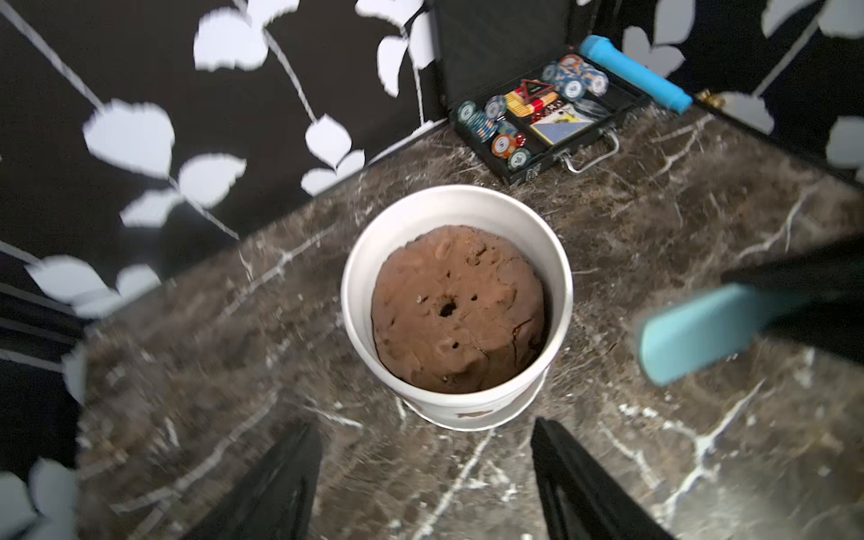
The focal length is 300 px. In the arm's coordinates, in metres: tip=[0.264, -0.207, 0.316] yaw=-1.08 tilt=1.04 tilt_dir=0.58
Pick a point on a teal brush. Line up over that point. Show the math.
Teal brush: pixel (702, 336)
Where the gripper would land: (466, 458)
Gap right in the picture ≈ 0.136 m
Gap up in the picture ≈ 0.045 m
Picture right, in the arm's axes = (cos(yaw), sin(yaw)) = (cos(-1.08), sin(-1.08)) = (0.471, -0.882)
Picture up, in the arm's axes = (-sin(yaw), cos(yaw)) = (0.882, 0.471)
Move = gap right × picture right + gap up × picture up = 0.136 × (0.471, -0.882) + 0.045 × (0.882, 0.471) = (0.104, -0.099) m
New position = tip + move = (0.264, -0.207) + (0.104, -0.099) = (0.368, -0.306) m
Distance to move = √(0.104² + (-0.099)²) = 0.144 m
Lined up already (within 0.02 m)? 0.144 ≥ 0.02, so no
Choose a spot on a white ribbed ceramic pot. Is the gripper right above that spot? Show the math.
White ribbed ceramic pot: pixel (460, 206)
Where the gripper would land: (466, 458)
Gap right in the picture ≈ 0.017 m
Gap up in the picture ≈ 0.222 m
Picture right, in the arm's axes = (cos(yaw), sin(yaw)) = (cos(-1.08), sin(-1.08)) = (0.471, -0.882)
Picture up, in the arm's axes = (-sin(yaw), cos(yaw)) = (0.882, 0.471)
Move = gap right × picture right + gap up × picture up = 0.017 × (0.471, -0.882) + 0.222 × (0.882, 0.471) = (0.204, 0.090) m
New position = tip + move = (0.264, -0.207) + (0.204, 0.090) = (0.468, -0.117) m
Distance to move = √(0.204² + 0.090²) = 0.223 m
Lined up (within 0.02 m)? 0.223 ≥ 0.02, so no
